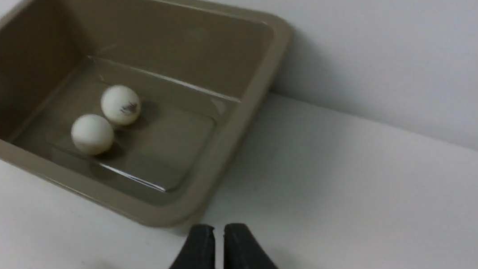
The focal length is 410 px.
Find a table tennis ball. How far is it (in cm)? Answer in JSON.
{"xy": [118, 100], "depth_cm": 42.2}
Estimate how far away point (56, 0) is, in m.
0.482
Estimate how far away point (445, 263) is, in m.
0.318
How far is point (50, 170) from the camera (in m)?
0.305
